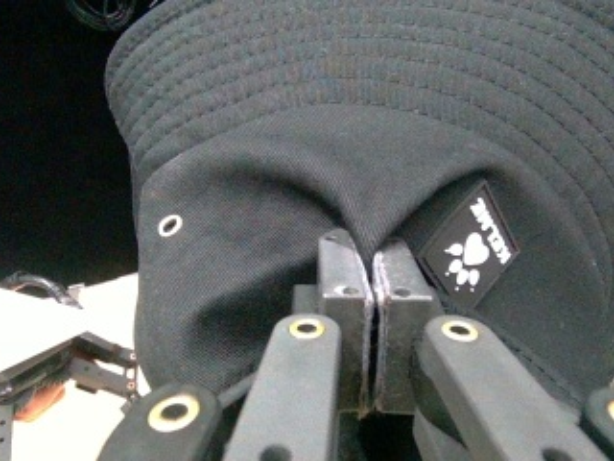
point-to-point distance the paw-print label at (x=478, y=252)–the point at (x=325, y=291) - 2 inches
the paw-print label at (x=478, y=252) z-depth - 4 inches
more distant: the point at (x=208, y=120) or the point at (x=436, y=175) - The point at (x=208, y=120)
